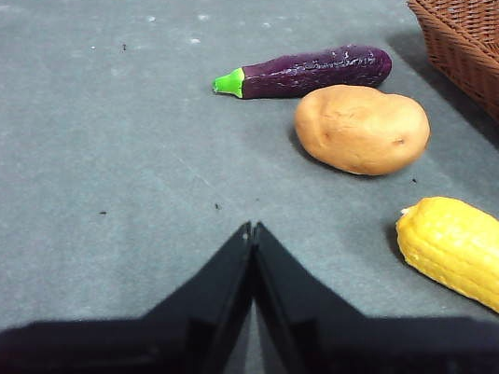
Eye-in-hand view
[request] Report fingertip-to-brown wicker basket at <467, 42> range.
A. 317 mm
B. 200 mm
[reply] A. 317 mm
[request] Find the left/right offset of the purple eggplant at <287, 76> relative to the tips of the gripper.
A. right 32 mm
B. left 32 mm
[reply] A. right 32 mm
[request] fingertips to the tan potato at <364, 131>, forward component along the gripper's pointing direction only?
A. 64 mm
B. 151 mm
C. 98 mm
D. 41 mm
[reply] B. 151 mm
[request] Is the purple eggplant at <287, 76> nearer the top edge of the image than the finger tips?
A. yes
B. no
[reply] A. yes
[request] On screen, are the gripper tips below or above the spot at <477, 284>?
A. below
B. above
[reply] B. above
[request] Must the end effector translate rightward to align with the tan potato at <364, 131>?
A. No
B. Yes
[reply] B. Yes
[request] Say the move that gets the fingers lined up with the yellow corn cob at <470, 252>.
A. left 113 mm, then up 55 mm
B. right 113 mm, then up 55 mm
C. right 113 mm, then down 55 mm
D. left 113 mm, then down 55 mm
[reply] C. right 113 mm, then down 55 mm
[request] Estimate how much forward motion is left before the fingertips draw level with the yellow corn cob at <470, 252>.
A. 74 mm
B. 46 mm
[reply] A. 74 mm
